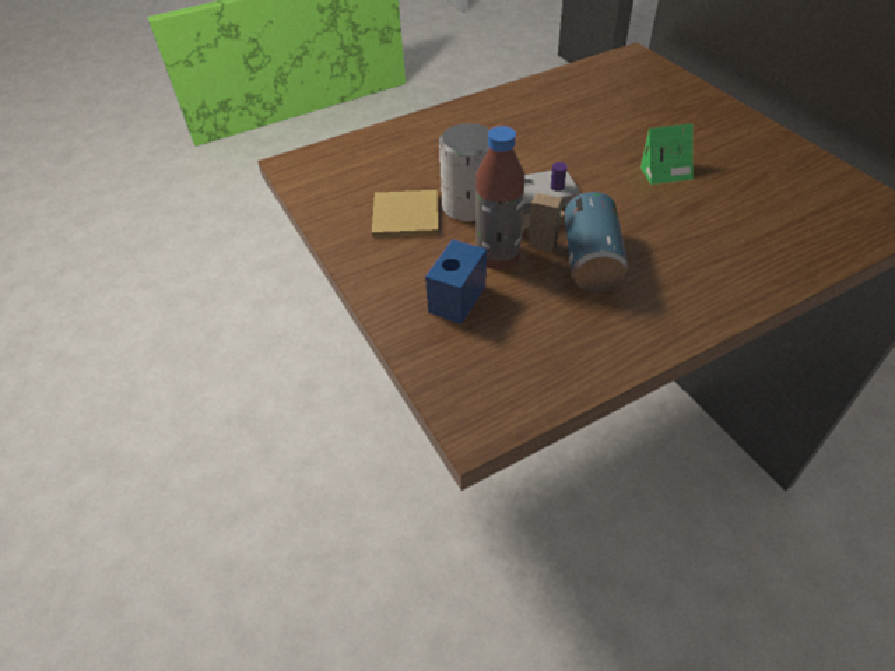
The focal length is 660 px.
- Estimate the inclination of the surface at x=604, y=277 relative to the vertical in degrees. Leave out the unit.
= 0
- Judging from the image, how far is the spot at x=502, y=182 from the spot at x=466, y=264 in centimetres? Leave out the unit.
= 10.1
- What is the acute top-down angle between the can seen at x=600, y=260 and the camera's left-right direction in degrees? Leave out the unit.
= 87
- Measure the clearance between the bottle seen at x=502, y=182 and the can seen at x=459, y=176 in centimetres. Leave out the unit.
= 4.3
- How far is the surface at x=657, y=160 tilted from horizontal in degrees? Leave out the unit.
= 57
